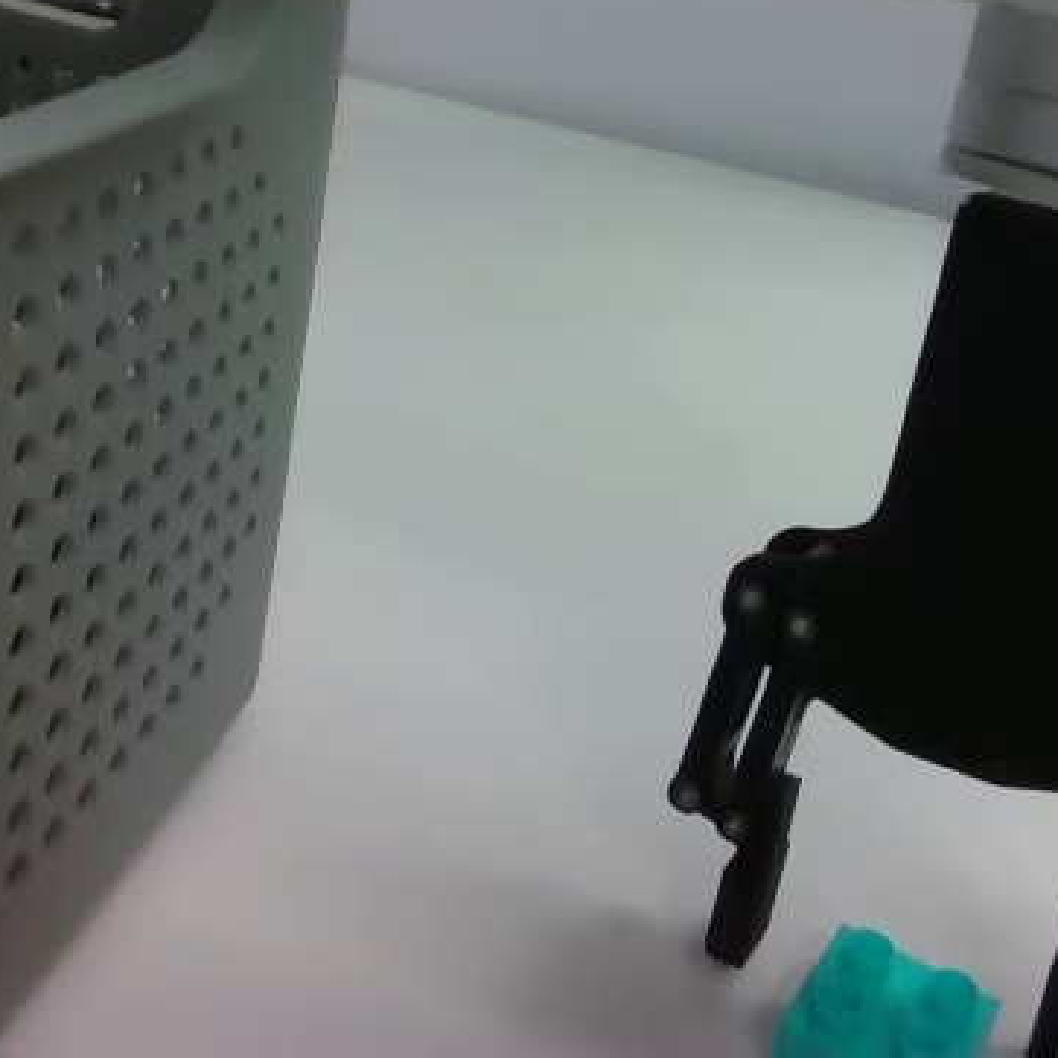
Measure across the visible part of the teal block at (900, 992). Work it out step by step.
Actual size ≈ 3.4 cm
Edges: (800, 992), (983, 992)
Size in pixels = 983 − 800 = 183 px
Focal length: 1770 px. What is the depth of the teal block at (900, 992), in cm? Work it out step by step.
Distance from the camera = focal length × actual size / size in pixels = 1770 × 3.4 / 183 = 32.9 cm
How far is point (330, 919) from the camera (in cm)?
32.7
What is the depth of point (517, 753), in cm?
38.1
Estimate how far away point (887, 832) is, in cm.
37.6
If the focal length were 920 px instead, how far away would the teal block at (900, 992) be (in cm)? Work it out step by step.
Distance from the camera = focal length × actual size / size in pixels = 920 × 3.4 / 183 = 17.1 cm
